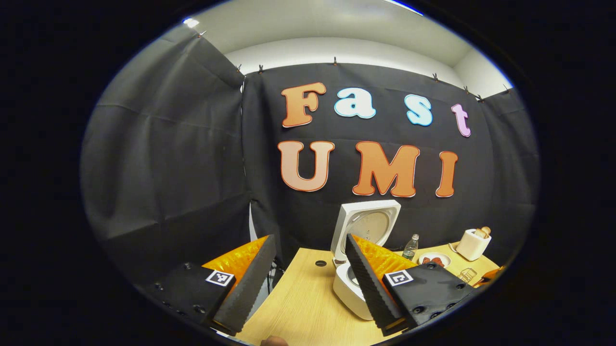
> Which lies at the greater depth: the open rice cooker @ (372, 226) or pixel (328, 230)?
pixel (328, 230)
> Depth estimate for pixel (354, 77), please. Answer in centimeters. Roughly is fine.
73 cm
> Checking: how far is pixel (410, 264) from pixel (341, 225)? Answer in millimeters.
318 mm
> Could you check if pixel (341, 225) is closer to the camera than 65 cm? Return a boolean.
true
